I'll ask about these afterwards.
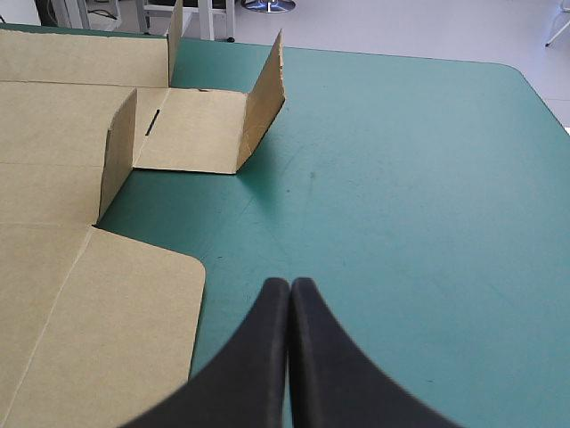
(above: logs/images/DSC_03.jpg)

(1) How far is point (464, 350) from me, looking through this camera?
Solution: It's roughly 30.6 centimeters from the lens.
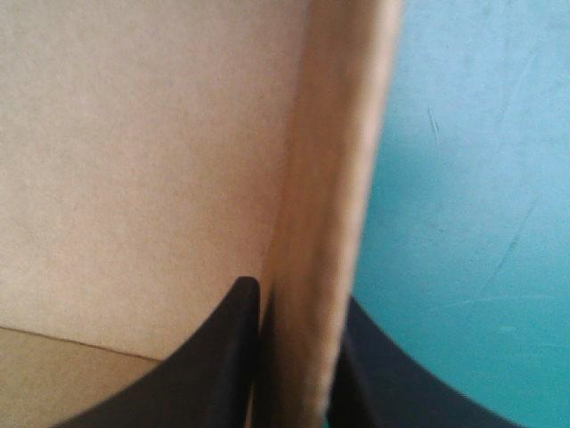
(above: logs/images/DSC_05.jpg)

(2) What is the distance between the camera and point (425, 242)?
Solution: 16.6 centimeters, roughly.
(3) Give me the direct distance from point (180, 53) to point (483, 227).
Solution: Straight line: 12.5 centimeters.
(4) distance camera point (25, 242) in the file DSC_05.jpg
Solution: Roughly 18.3 centimeters.
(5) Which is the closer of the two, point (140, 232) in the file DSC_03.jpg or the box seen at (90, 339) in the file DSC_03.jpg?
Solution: The box seen at (90, 339) in the file DSC_03.jpg is closer.
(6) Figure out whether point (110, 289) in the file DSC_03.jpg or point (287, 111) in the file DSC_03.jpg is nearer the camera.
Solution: Point (110, 289) in the file DSC_03.jpg is nearer the lens.
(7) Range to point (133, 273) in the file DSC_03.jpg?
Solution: Close to 33.9 centimeters.
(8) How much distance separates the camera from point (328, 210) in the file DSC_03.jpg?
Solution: The depth is 41.2 centimeters.
